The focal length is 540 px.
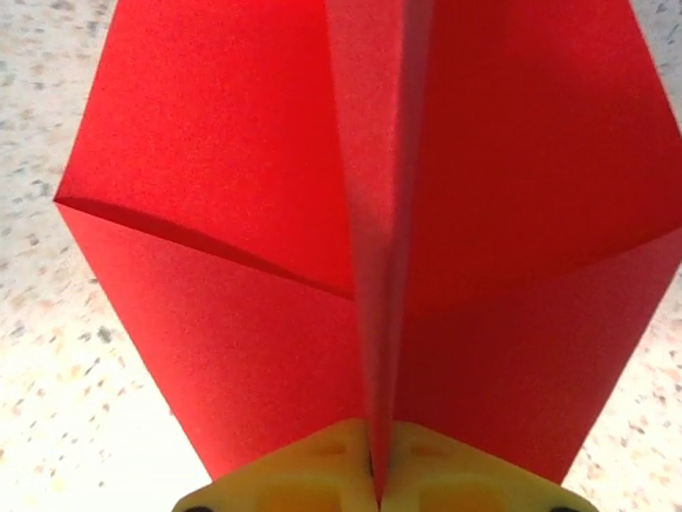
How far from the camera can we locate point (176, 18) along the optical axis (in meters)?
0.093

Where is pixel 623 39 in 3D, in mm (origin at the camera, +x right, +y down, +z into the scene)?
(49, -38, 90)

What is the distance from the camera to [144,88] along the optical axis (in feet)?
0.309

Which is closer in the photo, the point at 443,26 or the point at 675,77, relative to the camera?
the point at 443,26

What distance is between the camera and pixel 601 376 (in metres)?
0.100

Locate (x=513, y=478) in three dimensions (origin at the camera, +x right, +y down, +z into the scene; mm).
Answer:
(22, 29, 68)

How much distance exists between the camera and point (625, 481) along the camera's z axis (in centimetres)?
14.2

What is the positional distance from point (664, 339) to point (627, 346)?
0.049 metres

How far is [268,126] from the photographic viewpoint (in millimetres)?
93

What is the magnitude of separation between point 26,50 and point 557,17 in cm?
14.2

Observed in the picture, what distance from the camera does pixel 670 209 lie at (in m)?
0.094

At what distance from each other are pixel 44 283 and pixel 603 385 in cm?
15.0

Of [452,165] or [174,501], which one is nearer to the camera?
[452,165]

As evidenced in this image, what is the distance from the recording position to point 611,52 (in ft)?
0.295

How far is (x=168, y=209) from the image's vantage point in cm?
9.5

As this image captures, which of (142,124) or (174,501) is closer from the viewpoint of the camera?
(142,124)

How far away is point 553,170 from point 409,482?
5.7 centimetres

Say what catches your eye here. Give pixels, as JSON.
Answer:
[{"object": "red paper plane", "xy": [384, 205]}]
